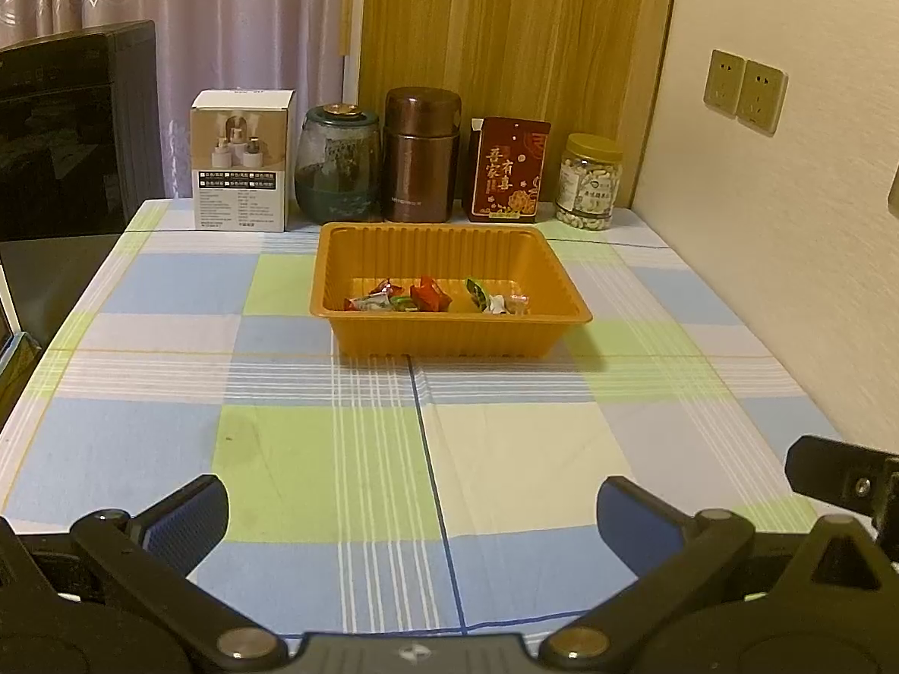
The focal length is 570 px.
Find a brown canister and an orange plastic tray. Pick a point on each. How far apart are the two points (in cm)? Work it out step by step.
Brown canister: at (421, 118), depth ≈ 74.6 cm
Orange plastic tray: at (358, 254), depth ≈ 68.3 cm
Offset across the image ≈ 21.9 cm
Depth offset = 74.6 − 68.3 = 6.3 cm
Straight-line distance = √(offset across the image² + depth offset²) = √(21.9² + 6.3²) = 22.8 cm
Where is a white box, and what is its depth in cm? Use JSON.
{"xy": [240, 131], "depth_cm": 68.7}
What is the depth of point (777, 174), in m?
0.602
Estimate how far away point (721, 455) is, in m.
0.479
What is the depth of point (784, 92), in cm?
55.8
